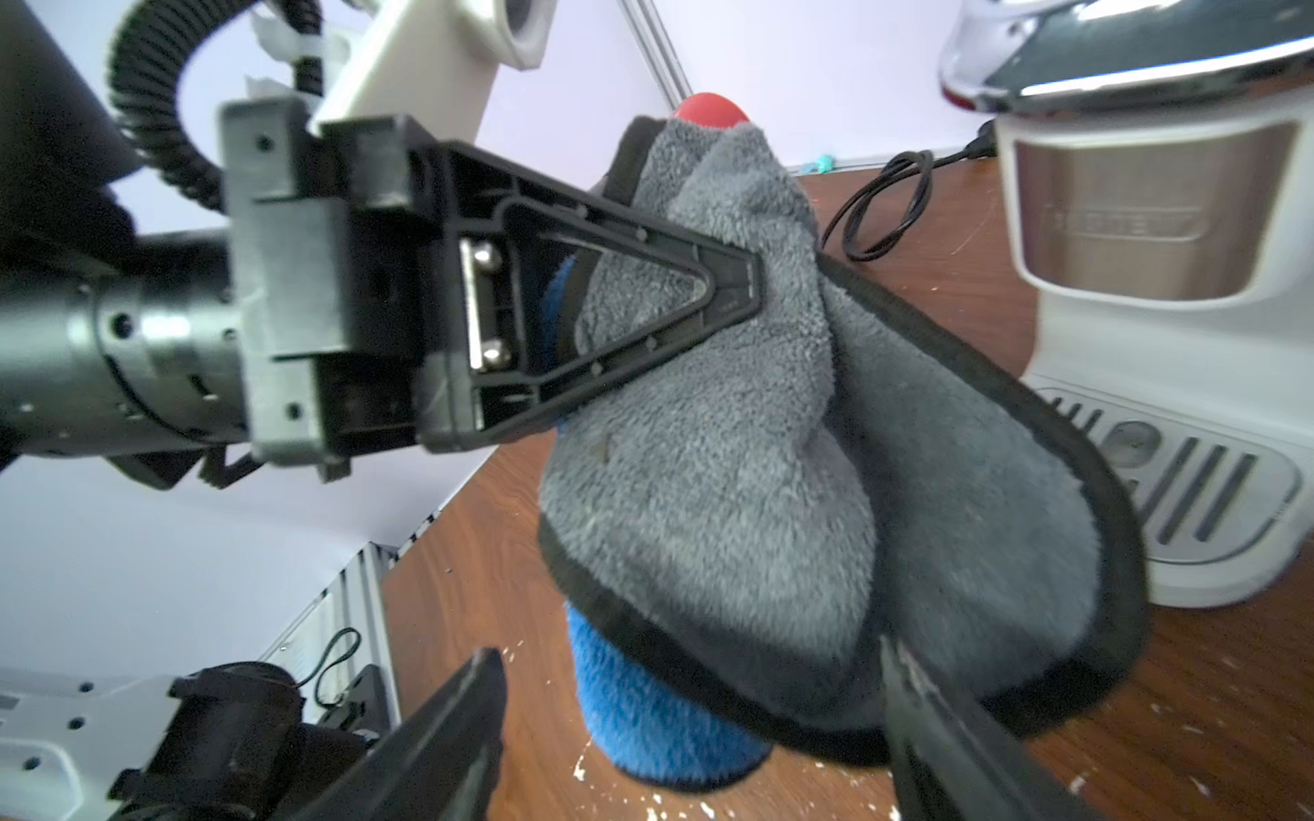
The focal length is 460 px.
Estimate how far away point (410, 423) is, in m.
0.107
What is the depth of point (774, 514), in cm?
9.7
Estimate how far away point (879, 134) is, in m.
0.534
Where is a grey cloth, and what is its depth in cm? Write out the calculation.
Location: (805, 500)
Opposite edges: (631, 606), (915, 346)
Span in the image = sqrt((915 - 631)^2 + (606 - 346)^2) = 385 px
Actual span: about 8.8 cm
Depth = focal length * actual span / span in the image = 460 * 8.8 / 385 = 10.5 cm
